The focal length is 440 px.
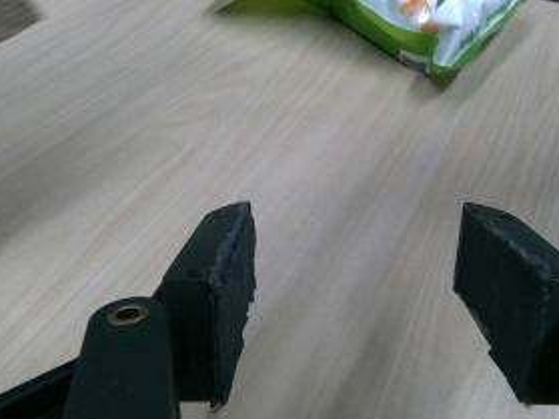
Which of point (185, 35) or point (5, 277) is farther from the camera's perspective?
point (185, 35)

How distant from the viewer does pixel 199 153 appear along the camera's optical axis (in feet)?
0.769

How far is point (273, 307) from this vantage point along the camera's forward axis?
173 mm

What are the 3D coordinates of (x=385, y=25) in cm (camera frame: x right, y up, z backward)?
(6.7, 11.6, -26.9)

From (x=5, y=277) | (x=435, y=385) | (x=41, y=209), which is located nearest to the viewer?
(x=435, y=385)

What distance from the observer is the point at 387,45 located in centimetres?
27.9

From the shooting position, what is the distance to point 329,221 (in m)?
0.200

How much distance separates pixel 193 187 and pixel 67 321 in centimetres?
8.0

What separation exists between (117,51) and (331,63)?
0.146 metres

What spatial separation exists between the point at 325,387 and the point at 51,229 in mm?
140

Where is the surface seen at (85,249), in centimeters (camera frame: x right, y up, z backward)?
(-8.4, -1.7, -19.6)

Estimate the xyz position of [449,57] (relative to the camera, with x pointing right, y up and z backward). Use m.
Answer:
(0.101, 0.091, -0.250)

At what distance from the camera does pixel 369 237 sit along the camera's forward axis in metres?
0.193

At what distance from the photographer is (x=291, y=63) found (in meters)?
0.290

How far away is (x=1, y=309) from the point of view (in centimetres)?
17.9

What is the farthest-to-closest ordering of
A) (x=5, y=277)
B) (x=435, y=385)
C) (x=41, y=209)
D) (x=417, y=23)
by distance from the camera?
(x=417, y=23) → (x=41, y=209) → (x=5, y=277) → (x=435, y=385)

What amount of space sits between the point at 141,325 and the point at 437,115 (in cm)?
22.7

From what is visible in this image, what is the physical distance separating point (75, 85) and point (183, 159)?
103 mm

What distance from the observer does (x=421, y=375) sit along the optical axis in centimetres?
15.2

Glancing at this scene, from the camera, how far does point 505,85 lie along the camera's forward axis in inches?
10.52

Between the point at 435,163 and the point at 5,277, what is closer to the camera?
the point at 5,277

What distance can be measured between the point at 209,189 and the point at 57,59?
0.550ft

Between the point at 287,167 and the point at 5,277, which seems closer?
the point at 5,277
